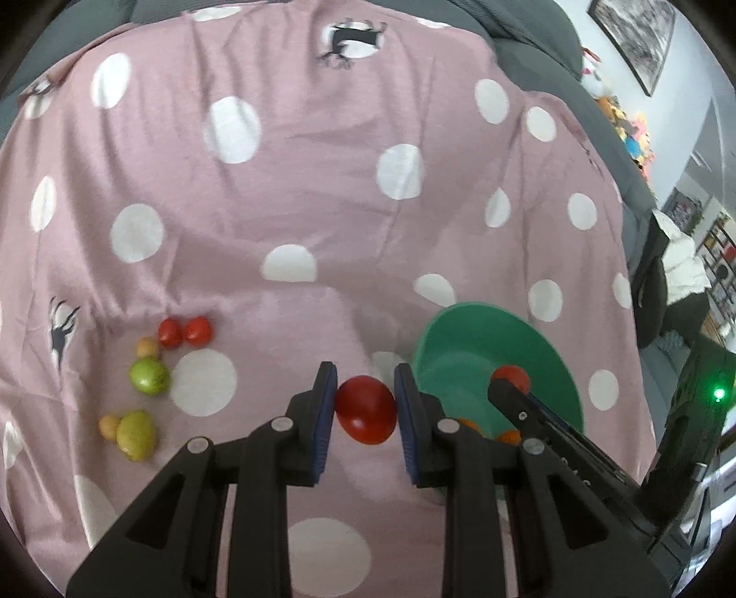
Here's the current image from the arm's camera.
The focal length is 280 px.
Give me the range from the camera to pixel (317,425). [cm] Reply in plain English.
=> The estimated depth of pixel (317,425) from the camera is 7.9 cm.
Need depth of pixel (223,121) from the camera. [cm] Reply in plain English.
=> The camera sees pixel (223,121) at a depth of 21.2 cm.
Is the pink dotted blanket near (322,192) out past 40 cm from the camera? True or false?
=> false
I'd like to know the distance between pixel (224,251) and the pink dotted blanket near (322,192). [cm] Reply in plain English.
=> The pink dotted blanket near (322,192) lies at a distance from pixel (224,251) of about 13.4 cm.
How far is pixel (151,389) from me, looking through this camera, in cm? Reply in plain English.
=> The camera sees pixel (151,389) at a depth of 17.9 cm.
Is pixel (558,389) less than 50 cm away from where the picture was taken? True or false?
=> true
